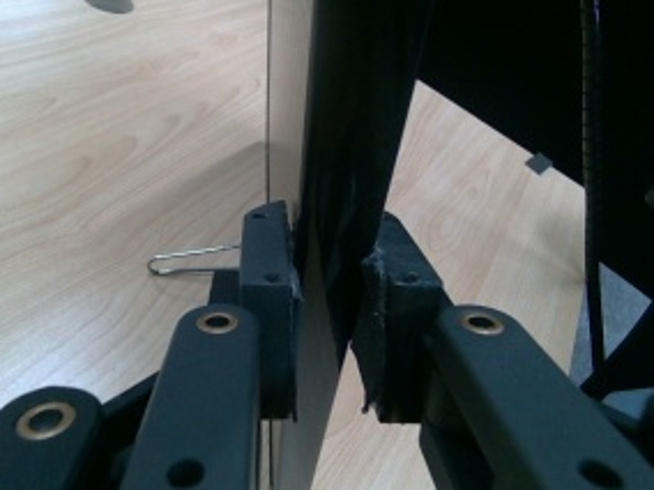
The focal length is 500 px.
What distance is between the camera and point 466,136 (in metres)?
0.570

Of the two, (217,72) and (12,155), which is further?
(217,72)

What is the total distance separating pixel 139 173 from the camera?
33.3cm

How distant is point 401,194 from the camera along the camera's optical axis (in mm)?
445

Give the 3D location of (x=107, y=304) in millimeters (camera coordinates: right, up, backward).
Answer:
(-120, -33, -261)

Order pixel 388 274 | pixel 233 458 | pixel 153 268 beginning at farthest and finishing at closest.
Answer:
pixel 153 268, pixel 388 274, pixel 233 458

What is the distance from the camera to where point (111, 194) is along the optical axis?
31.1 cm

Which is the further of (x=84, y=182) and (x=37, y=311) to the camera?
(x=84, y=182)

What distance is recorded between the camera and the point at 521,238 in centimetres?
47.8

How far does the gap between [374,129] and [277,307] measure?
31 millimetres

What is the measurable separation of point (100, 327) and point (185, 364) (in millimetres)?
213

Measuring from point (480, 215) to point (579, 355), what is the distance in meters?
0.141

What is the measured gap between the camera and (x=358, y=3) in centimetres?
6.2

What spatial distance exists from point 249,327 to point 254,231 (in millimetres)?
30

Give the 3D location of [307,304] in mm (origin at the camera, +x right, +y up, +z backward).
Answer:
(-4, -11, -93)

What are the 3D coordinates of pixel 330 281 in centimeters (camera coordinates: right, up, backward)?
(0.0, -0.6, -8.7)

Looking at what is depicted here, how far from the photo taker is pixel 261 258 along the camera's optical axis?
0.288 feet

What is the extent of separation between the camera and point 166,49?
44.6cm

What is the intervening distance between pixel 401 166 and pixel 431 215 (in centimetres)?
6.1

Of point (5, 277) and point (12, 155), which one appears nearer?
point (5, 277)

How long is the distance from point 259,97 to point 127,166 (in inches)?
6.51

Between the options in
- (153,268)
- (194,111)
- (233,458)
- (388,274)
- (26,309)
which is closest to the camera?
(233,458)

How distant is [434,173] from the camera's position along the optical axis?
1.611 ft
